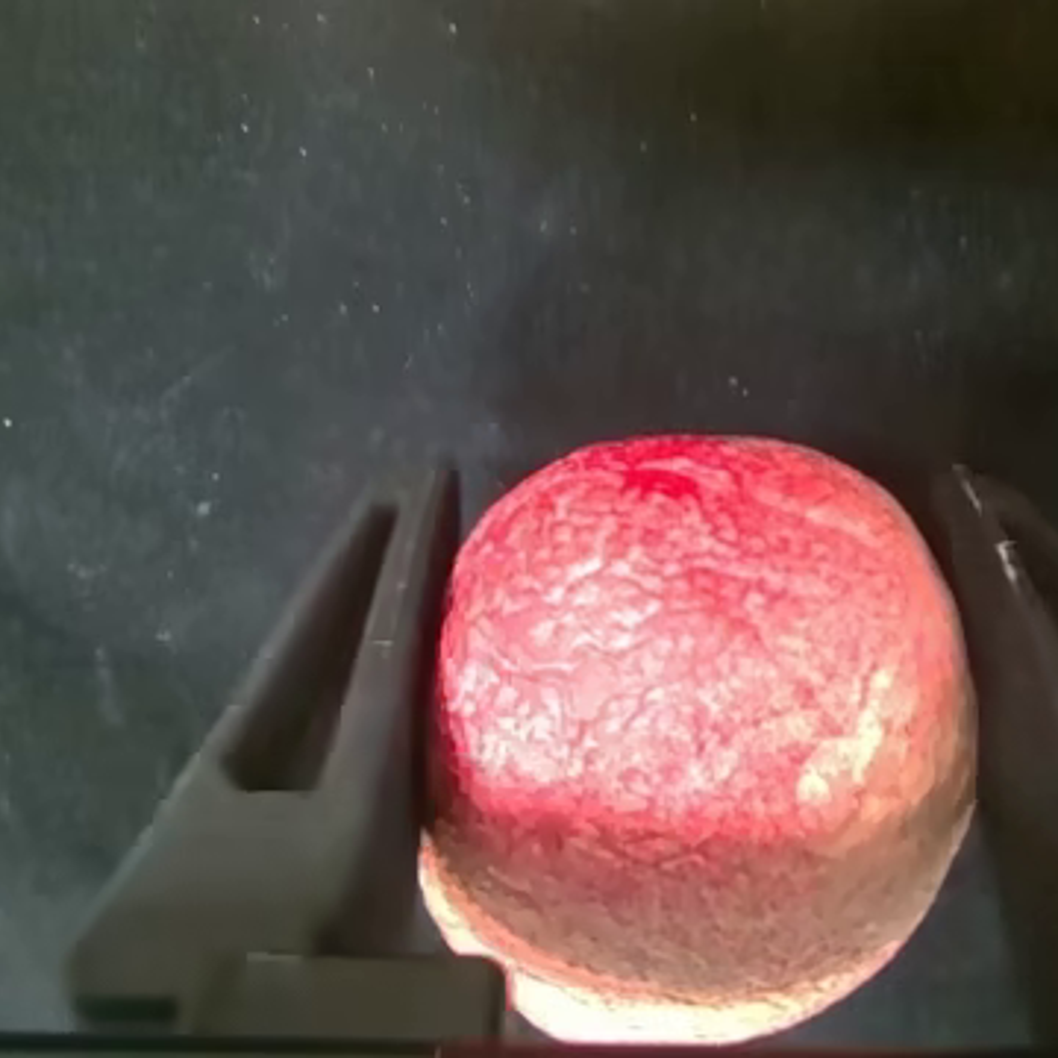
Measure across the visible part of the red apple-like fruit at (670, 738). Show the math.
True span ≈ 5.7 cm
Edges: (433, 733), (974, 746)
Span in the image = √((974 - 433)² + (746 - 733)²) = 541 px
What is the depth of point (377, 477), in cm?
13.5
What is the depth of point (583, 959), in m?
0.09
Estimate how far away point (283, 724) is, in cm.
9.2
